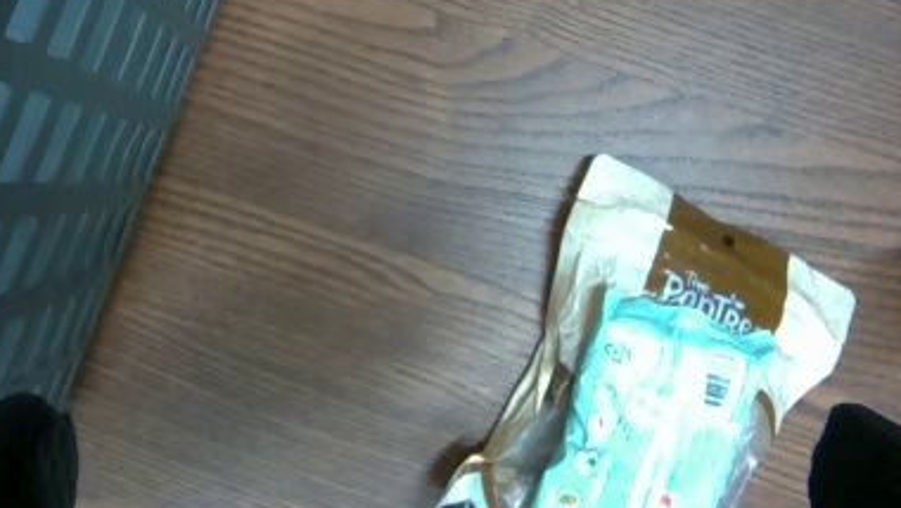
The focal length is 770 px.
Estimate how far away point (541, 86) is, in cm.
39.8
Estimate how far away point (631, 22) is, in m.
0.40
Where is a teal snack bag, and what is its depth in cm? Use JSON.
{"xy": [698, 321], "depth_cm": 34.9}
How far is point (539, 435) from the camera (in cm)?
36.8
